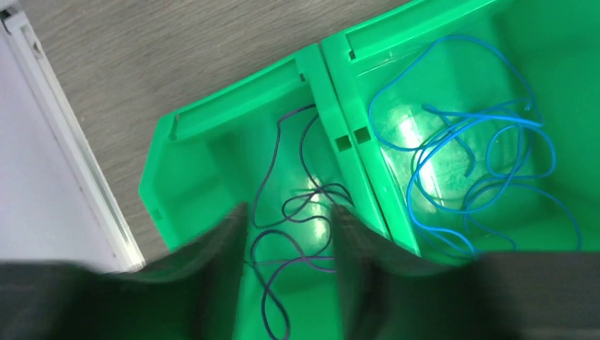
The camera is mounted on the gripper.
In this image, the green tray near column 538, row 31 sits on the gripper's right.
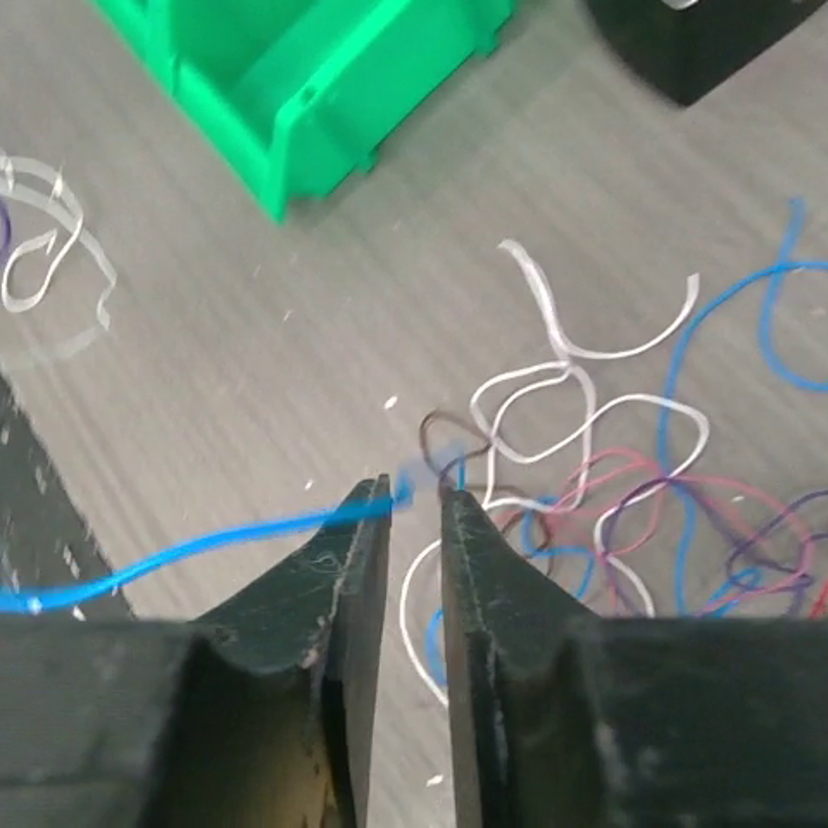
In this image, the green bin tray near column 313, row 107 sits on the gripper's left.
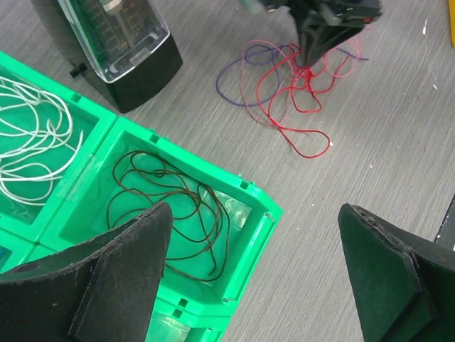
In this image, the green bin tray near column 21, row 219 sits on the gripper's left.
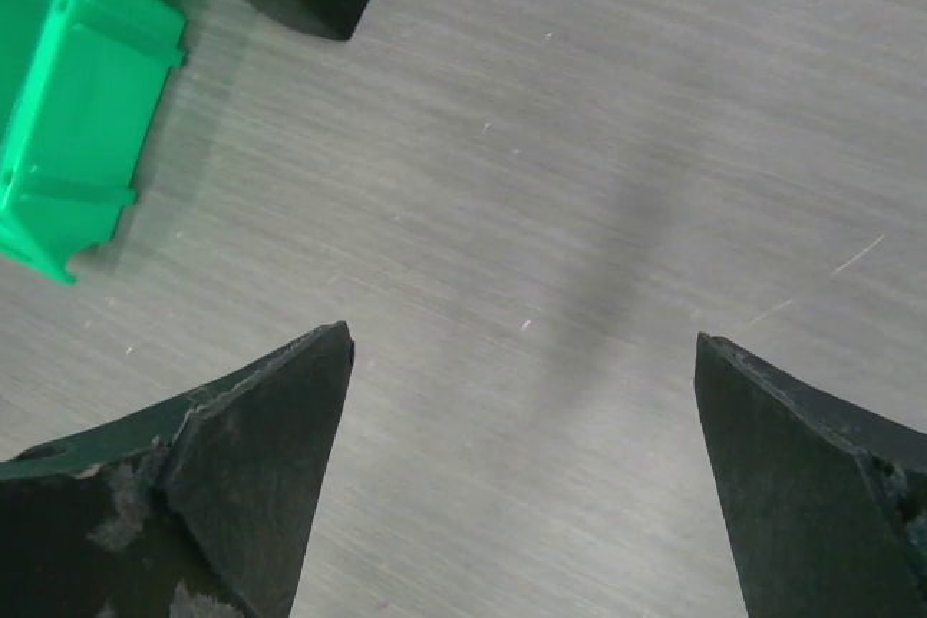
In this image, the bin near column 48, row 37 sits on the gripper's left.
